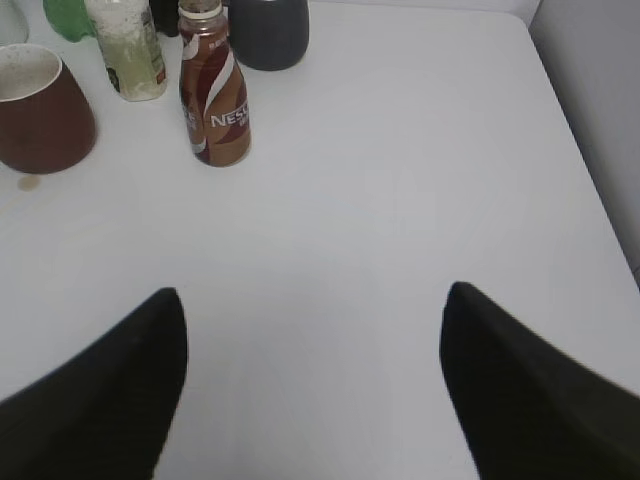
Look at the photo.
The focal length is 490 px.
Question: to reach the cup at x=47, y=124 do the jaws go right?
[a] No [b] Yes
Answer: a

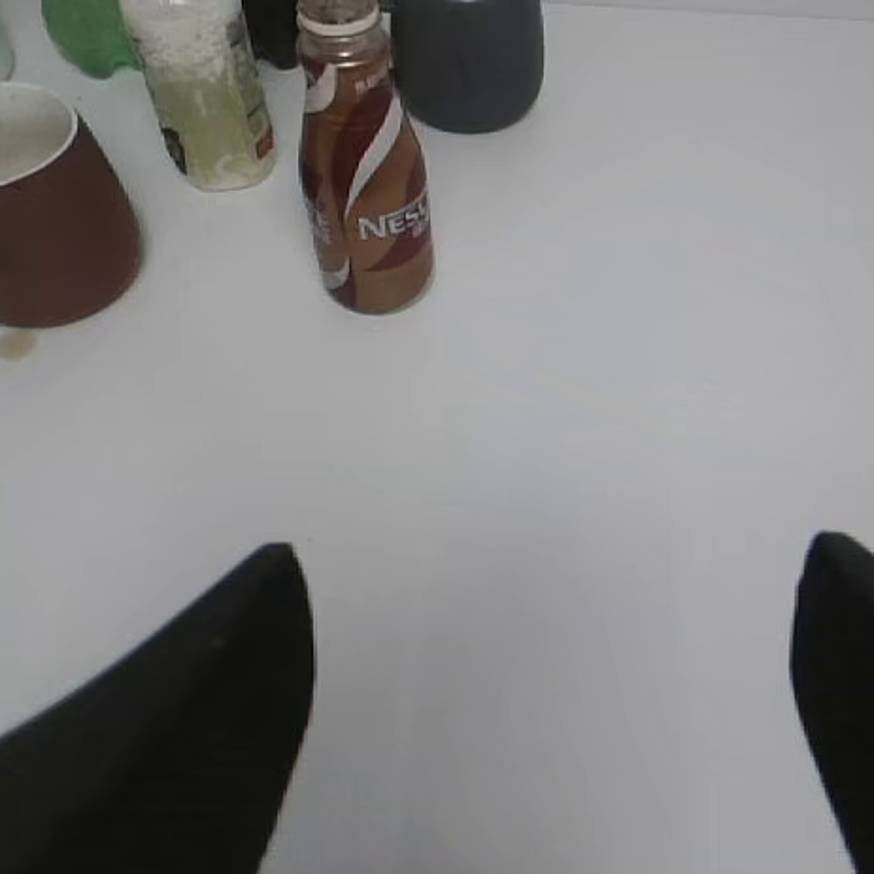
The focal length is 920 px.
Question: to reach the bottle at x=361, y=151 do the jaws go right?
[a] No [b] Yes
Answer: a

